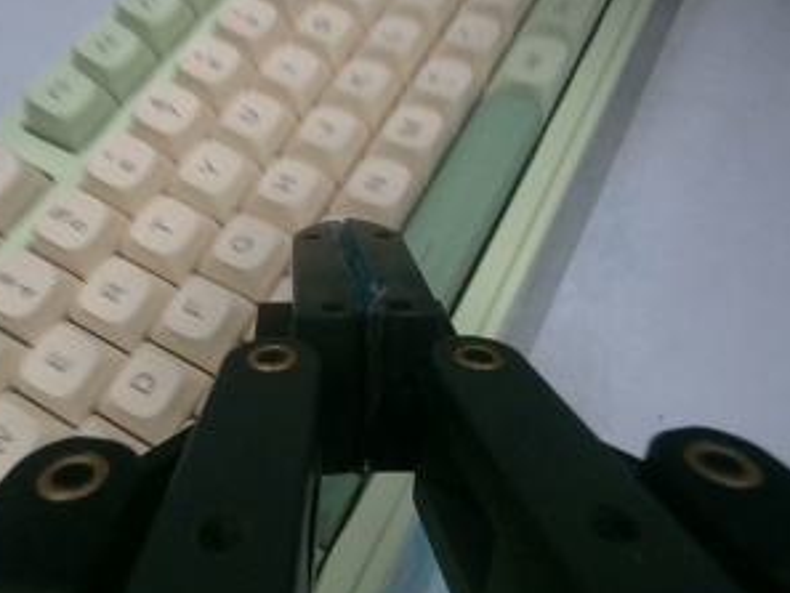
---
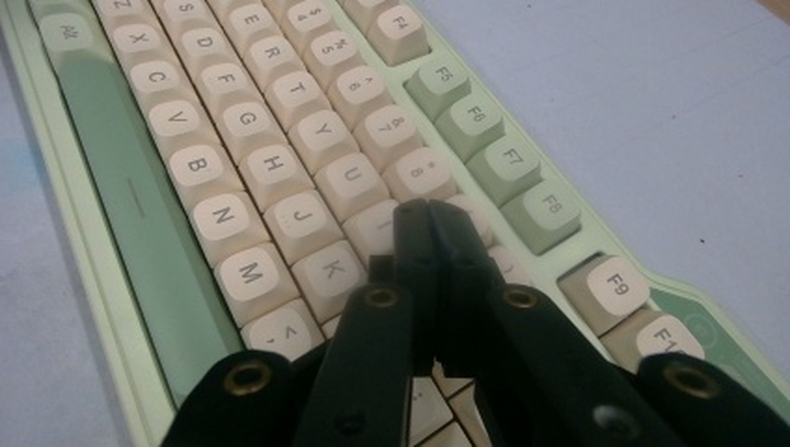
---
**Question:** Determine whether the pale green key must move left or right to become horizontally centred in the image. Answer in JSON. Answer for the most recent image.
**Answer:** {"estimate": "left"}

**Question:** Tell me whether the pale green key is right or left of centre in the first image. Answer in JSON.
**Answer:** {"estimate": "left"}

